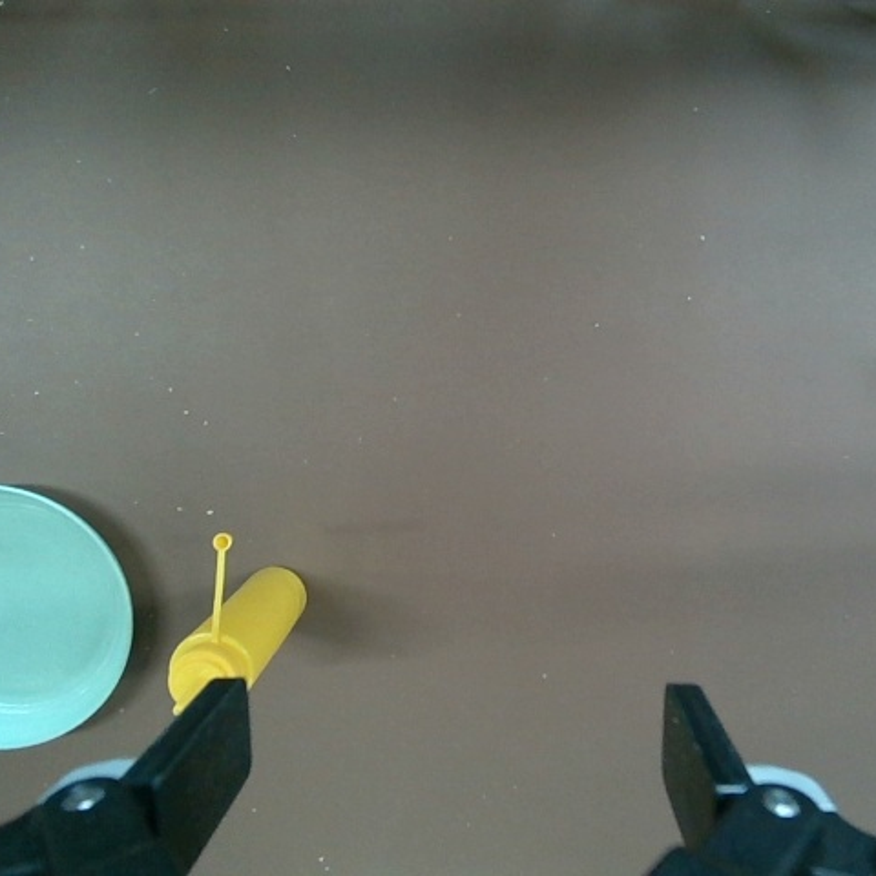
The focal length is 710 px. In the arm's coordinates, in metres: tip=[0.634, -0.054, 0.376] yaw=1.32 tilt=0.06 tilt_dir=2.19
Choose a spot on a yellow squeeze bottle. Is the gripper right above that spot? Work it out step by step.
Yellow squeeze bottle: at (239, 637)
Spot straight below the gripper: (473, 484)
Gap right in the picture ≈ -0.143 m
Gap up in the picture ≈ -0.078 m
Picture right, in the arm's axes = (cos(yaw), sin(yaw)) = (cos(1.32), sin(1.32)) = (0.248, 0.969)
Picture up, in the arm's axes = (-sin(yaw), cos(yaw)) = (-0.969, 0.248)
Move = gap right · picture right + gap up · picture up = -0.143 · (0.248, 0.969) + (-0.078) · (-0.969, 0.248) = (0.040, -0.158) m
New position = tip + move = (0.634, -0.054) + (0.040, -0.158) = (0.674, -0.212) m
Distance to move = √(0.040² + (-0.158)²) = 0.163 m
Lined up (within 0.02 m)? 0.163 ≥ 0.02, so no
